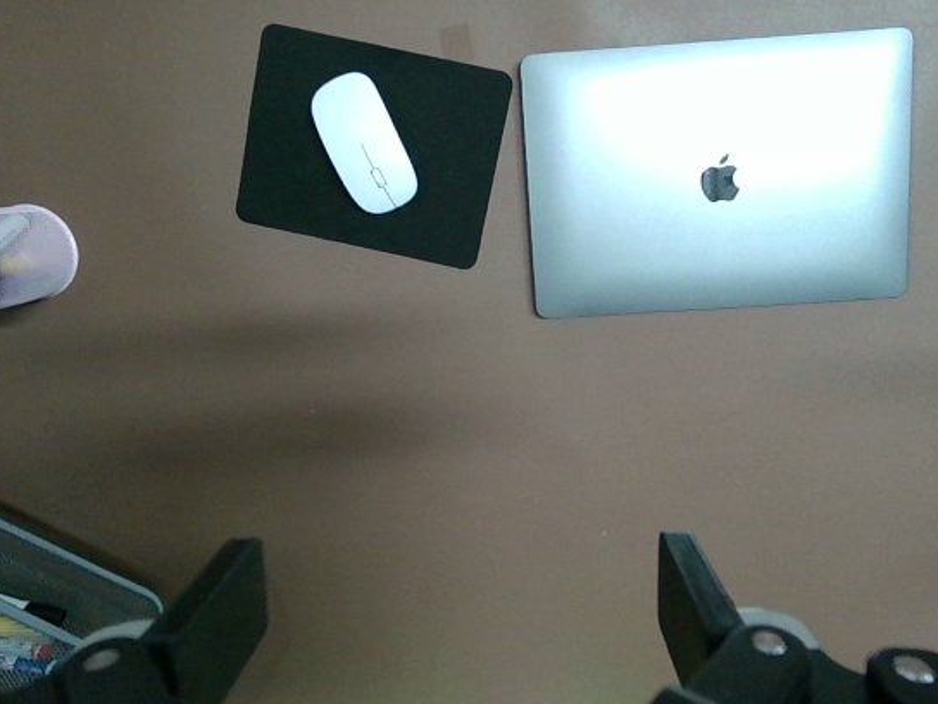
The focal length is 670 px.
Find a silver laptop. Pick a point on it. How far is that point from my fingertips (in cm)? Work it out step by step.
Where the fingertips would meet: pixel (465, 550), depth ≈ 16.4 cm
Silver laptop: pixel (730, 173), depth ≈ 52.7 cm
Ahead = object depth - fingertip depth = 52.7 - 16.4 = 36.3 cm
Right of the fingertips ≈ 18.7 cm
Down from the fingertips ≈ -16.0 cm
Total distance = √(ahead² + right² + down²) = √(36.3² + 18.7² + (-16.0)²) = 43.9 cm
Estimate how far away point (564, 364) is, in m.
0.57
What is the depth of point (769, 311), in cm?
55.1
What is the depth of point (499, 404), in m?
0.57
